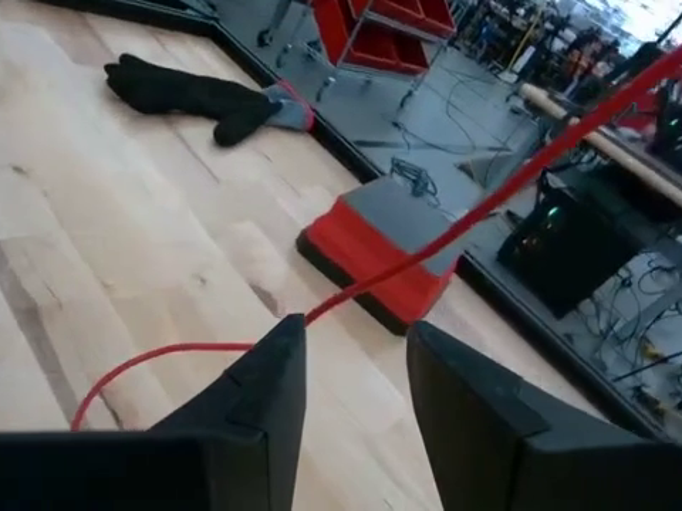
### Is the point at (296, 232) farther from the camera than the point at (428, 422)?
1. No
2. Yes
2

### Is the point at (496, 268) farther from the camera than the point at (44, 426)?
1. Yes
2. No
1

### Is the point at (463, 410) farther from the camera than the point at (534, 378)?
1. Yes
2. No
2

### How far does the camera sit from the point at (581, 310)?
1. 243.9 cm
2. 115.5 cm
1

### Give me the direct distance from the point at (534, 378) to the point at (428, 422).
1. 60.1 cm
2. 19.5 cm
3. 34.2 cm
3

### Judging from the image, how far is the point at (581, 310) from the point at (496, 268)?
1. 95.1 cm
2. 184.1 cm
3. 49.2 cm
3

